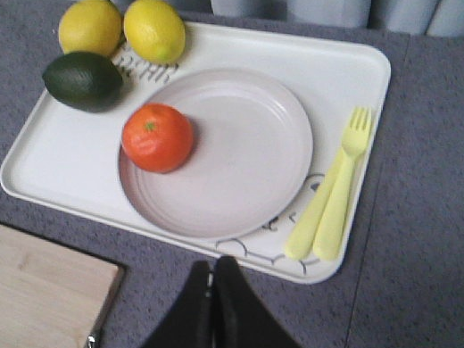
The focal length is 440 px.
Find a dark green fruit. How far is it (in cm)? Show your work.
Position in the image: (84, 80)
Opposite edges: (46, 68), (118, 91)
Apparent span = sqrt((118 - 46)^2 + (91 - 68)^2) = 76 px
True span: about 8.1 cm
Distance from the camera = focal length * true span / apparent span = 440 * 8.1 / 76 = 46.9 cm
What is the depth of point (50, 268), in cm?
42.7
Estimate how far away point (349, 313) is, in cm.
37.6
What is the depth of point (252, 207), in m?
0.43
